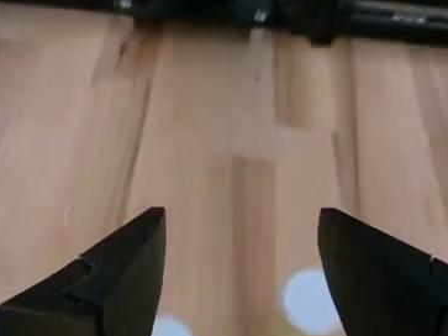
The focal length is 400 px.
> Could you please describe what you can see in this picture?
The view looks down at a blurry wooden surface, with two dark gripper fingers reaching in from the lower corners. Two pale, round objects sit near the bottom, one of them only partly in view. A dark bar-like object runs across the top edge.
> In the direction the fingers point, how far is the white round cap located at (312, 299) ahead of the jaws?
around 3.8 cm
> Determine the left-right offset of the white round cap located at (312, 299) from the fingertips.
right: 3.1 cm
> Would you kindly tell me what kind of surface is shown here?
It looks like a light brown wooden surface with some darker strips.
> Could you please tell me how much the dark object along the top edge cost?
I'm sorry, but I can't tell its price from a photo.
